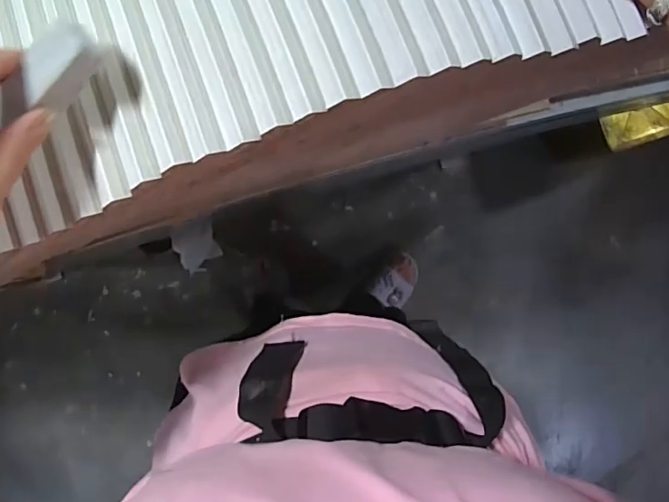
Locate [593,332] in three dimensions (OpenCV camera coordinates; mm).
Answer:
(692, 196, 1342)

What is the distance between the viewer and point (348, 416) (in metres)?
0.330

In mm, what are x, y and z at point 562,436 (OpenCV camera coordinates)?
(639, 475, 1361)

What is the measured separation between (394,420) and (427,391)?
5.0 centimetres

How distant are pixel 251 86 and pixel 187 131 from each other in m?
0.039

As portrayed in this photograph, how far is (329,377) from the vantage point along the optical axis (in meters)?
0.369

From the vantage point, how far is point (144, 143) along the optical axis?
0.261 meters

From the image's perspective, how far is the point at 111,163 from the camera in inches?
10.31

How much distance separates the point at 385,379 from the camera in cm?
37.2

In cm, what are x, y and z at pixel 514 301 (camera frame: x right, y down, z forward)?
(45.5, 11.8, 133.8)

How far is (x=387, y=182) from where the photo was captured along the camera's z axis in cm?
132.3

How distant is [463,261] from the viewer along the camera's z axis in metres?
1.340

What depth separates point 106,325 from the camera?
4.386 feet

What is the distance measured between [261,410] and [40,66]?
0.241 m

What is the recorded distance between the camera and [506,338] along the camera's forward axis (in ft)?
4.429
